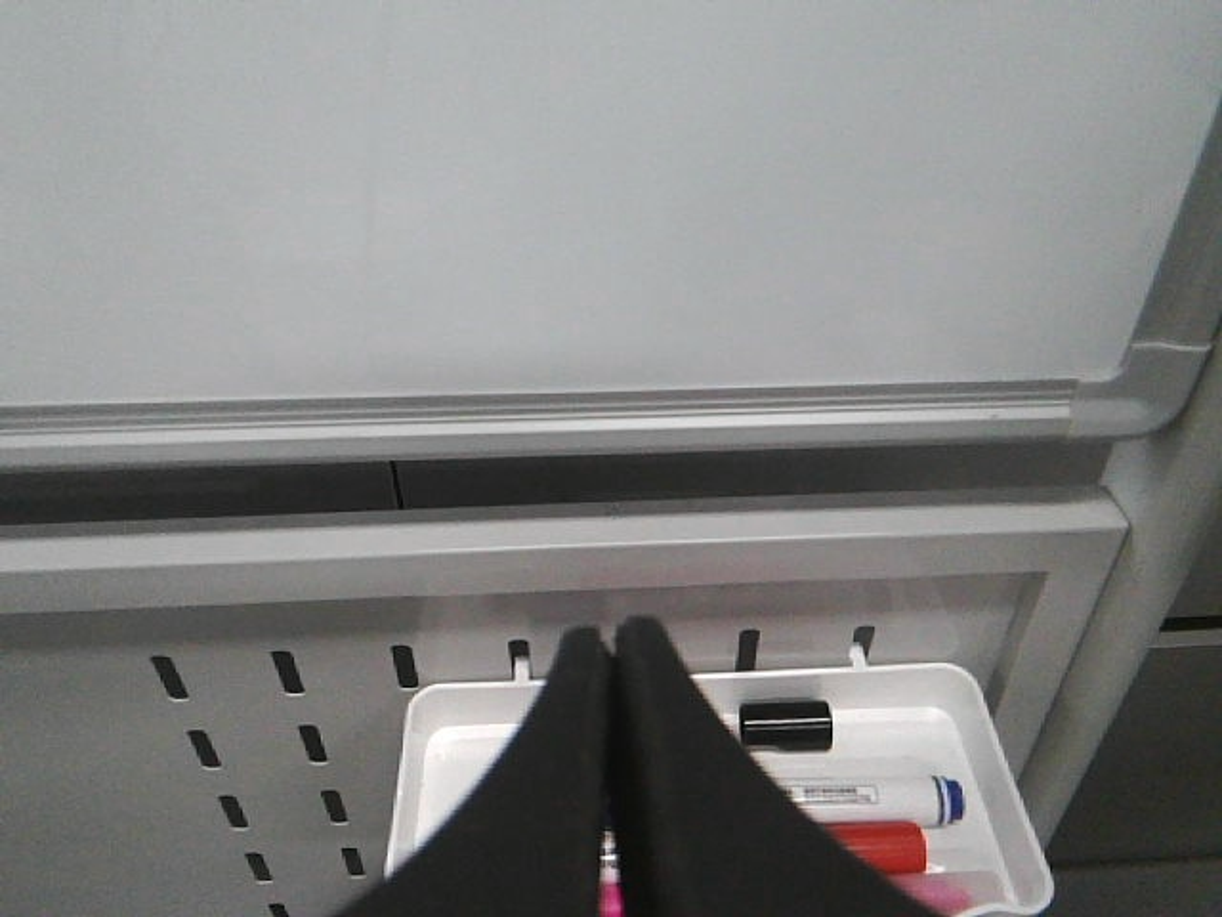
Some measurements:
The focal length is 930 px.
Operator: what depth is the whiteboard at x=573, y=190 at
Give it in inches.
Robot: 8.4in.
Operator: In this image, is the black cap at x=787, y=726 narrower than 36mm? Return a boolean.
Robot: True
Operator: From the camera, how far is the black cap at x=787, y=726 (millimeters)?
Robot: 331mm.
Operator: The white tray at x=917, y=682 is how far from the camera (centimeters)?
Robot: 33.9cm.
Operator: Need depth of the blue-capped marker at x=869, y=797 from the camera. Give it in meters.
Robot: 0.313m.
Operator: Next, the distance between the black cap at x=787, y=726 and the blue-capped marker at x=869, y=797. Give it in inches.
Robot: 1.4in.
